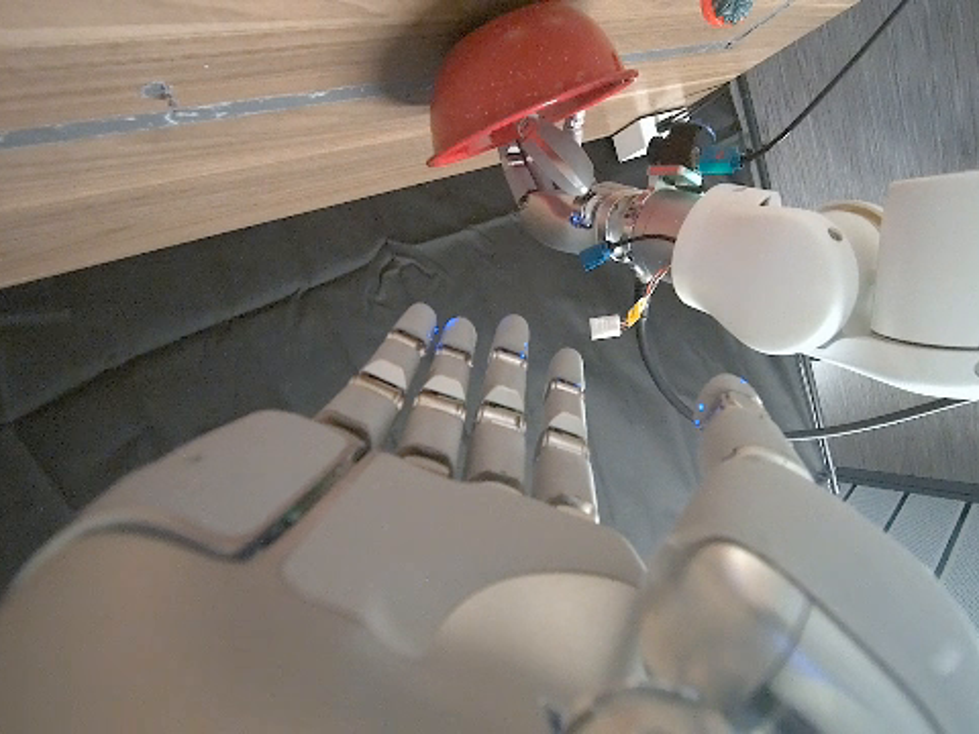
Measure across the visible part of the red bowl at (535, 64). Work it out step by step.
Physical size ≈ 12.3 cm
Edges: (431, 110), (605, 36)
Size in the image = √((605 - 431)² + (110 - 36)²) = 189 px
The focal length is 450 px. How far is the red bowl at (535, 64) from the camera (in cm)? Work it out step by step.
Depth = focal length · physical size / size in the image = 450 · 12.3 / 189 = 29.3 cm
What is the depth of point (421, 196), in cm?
62.0
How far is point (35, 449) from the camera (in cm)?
42.8
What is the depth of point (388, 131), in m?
0.416
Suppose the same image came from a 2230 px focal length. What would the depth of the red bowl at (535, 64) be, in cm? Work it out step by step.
Depth = focal length · physical size / size in the image = 2230 · 12.3 / 189 = 145.1 cm
